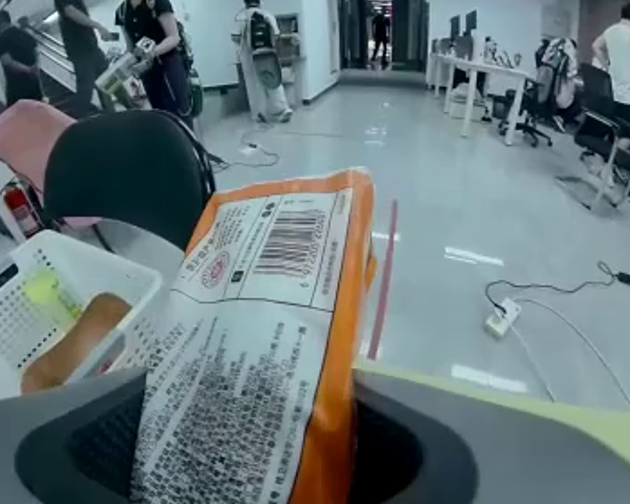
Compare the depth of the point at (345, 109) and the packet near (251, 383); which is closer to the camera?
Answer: the packet near (251, 383)
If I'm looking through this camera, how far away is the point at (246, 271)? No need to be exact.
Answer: 10 cm
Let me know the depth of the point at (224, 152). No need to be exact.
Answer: 223 cm
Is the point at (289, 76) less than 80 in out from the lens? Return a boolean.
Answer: false
